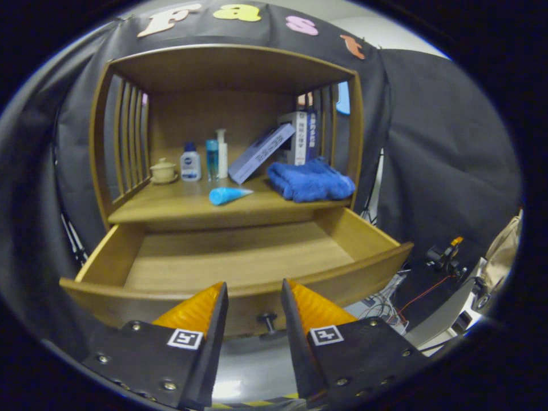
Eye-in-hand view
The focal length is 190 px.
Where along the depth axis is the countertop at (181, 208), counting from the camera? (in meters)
0.326
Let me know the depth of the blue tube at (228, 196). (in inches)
14.2
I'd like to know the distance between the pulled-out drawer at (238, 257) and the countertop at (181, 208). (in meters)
0.166
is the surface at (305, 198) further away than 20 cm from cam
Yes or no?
Yes
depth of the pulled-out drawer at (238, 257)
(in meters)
0.378
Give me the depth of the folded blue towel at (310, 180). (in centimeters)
38.4
